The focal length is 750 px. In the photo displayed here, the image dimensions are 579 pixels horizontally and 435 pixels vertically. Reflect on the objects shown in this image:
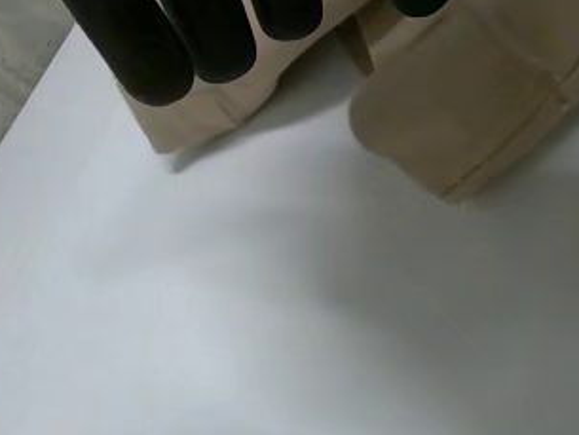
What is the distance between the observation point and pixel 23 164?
1.493 ft

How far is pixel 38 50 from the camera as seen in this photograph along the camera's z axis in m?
0.530

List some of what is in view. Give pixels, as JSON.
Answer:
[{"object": "tan leg hems", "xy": [519, 50]}]

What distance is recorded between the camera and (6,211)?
17.11 inches

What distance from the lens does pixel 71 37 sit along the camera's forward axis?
524mm
